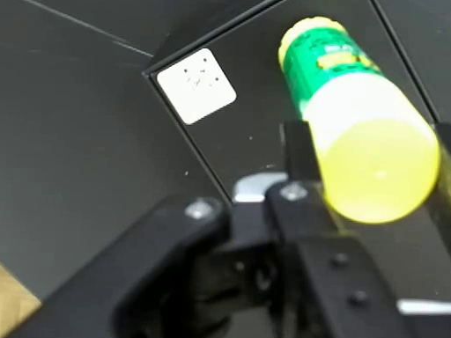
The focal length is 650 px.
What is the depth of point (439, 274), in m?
0.39
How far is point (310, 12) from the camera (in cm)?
26.5
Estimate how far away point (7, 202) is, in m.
0.39
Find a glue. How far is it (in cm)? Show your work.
Position in the image: (372, 133)
Endpoints: (312, 132), (408, 99)
Span in pixels = √((408 − 312)² + (132 − 99)²) = 102 px
Physical span ≈ 2.6 cm
Depth = focal length × physical span / span in pixels = 650 × 2.6 / 102 = 16.6 cm
